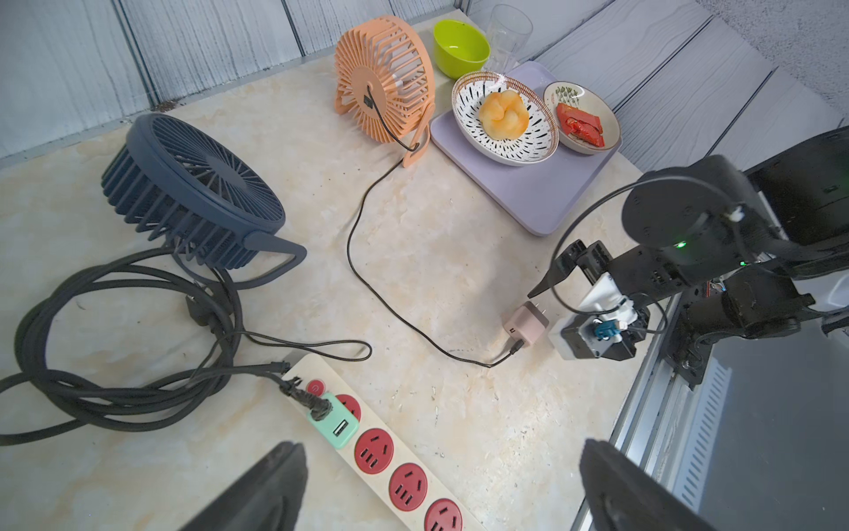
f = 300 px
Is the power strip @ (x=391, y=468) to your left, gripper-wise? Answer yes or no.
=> Yes.
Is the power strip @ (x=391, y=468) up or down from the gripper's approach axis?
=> Down.
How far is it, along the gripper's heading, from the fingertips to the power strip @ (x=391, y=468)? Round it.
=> Approximately 4 inches.
